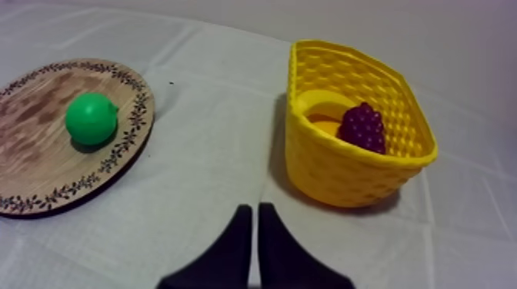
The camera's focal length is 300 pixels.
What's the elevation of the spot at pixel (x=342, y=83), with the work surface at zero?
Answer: Its height is 4.7 cm.
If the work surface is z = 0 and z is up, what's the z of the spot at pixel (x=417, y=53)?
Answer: Its height is 7.1 cm.
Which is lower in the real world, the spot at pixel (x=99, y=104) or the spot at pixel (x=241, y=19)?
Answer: The spot at pixel (x=241, y=19) is lower.
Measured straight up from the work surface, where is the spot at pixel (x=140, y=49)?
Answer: It's 0.0 cm up.
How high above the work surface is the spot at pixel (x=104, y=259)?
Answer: It's 0.0 cm up.
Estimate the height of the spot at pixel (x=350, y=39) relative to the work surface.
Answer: It's 4.6 cm up.
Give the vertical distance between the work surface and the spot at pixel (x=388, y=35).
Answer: Its height is 8.5 cm.
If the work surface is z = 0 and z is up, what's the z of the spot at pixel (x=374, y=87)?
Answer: It's 6.1 cm up.
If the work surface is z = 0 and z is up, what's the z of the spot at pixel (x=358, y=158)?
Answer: It's 9.7 cm up.
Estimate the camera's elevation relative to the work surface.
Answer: The camera is at 26.8 cm.
